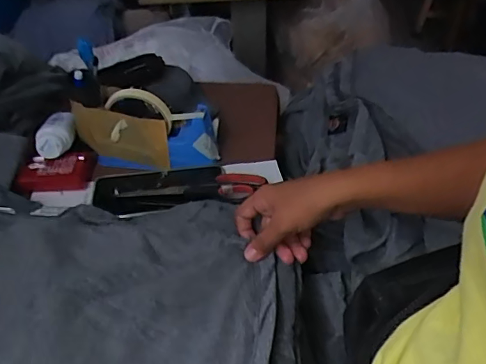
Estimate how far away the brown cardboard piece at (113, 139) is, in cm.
60.0
